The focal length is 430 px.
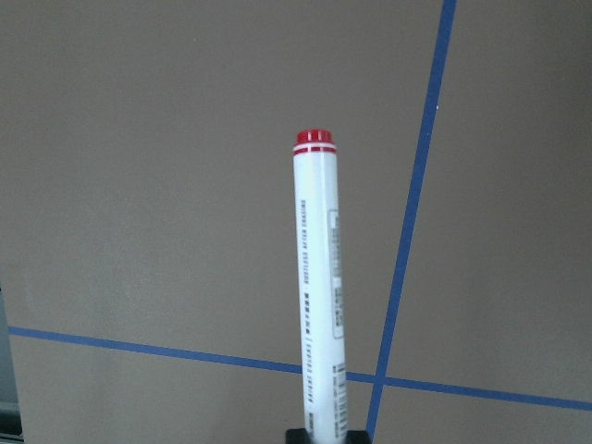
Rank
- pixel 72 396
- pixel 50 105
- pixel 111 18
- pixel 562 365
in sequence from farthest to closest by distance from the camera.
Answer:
1. pixel 72 396
2. pixel 562 365
3. pixel 50 105
4. pixel 111 18

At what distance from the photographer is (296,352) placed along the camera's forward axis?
0.434 meters

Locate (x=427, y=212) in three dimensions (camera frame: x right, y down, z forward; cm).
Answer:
(11.6, -1.0, 37.7)

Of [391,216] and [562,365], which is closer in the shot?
[391,216]

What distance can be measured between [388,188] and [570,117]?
0.152 meters

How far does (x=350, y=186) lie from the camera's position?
376 millimetres

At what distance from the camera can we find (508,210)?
370mm

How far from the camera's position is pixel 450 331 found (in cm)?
41.2

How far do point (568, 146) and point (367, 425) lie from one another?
1.087ft

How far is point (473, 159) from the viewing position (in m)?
0.360

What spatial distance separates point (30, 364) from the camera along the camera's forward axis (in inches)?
18.46

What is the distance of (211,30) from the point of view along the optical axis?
346mm

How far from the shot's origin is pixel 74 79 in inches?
14.47

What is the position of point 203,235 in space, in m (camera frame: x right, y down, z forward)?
(-0.087, 0.011, 0.402)

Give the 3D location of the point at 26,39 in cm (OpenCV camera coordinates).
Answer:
(-22.8, -15.6, 36.0)

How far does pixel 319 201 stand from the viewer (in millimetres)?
132

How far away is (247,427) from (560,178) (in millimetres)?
395

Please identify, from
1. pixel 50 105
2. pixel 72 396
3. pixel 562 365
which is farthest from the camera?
pixel 72 396

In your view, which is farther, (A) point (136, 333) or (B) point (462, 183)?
(A) point (136, 333)

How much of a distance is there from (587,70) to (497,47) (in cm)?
7.3

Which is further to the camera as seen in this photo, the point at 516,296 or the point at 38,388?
the point at 38,388

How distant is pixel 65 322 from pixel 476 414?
1.430 feet

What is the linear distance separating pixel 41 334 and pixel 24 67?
0.882 feet
